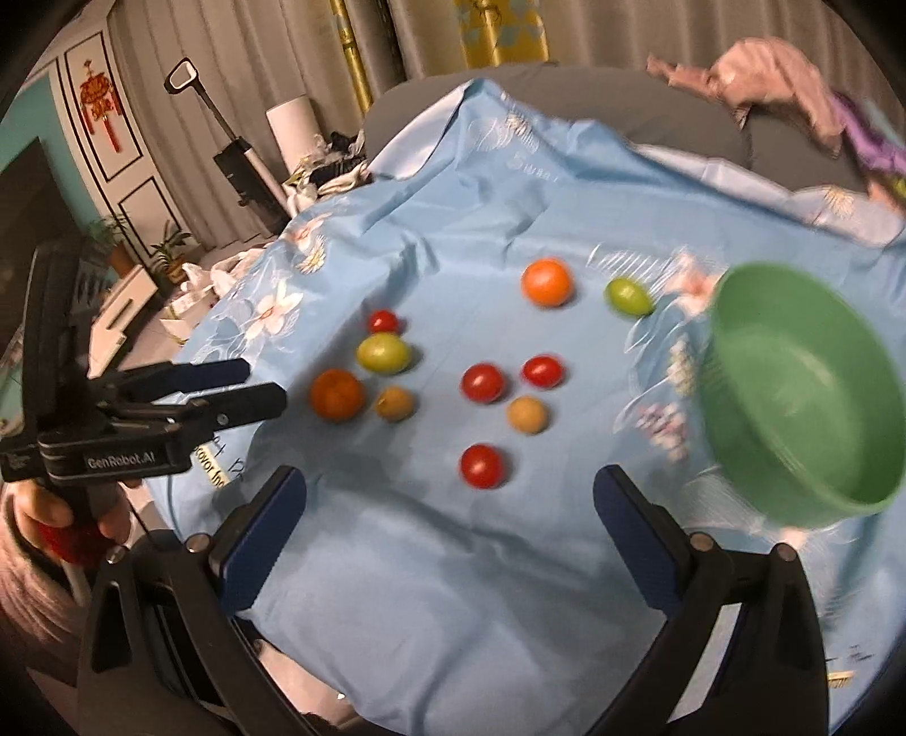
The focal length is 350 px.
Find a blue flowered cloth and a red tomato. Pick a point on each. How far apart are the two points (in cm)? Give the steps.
Blue flowered cloth: at (457, 609), depth ≈ 15.9 cm
Red tomato: at (479, 463), depth ≈ 20.3 cm
Offset across the image ≈ 7.7 cm
Depth offset = 20.3 - 15.9 = 4.4 cm
Straight-line distance = √(offset across the image² + depth offset²) = √(7.7² + 4.4²) = 8.9 cm
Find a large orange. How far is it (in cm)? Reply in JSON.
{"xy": [334, 394], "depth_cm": 25.1}
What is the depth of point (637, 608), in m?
0.117
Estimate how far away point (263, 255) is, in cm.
51.9
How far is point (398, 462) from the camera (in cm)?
23.7
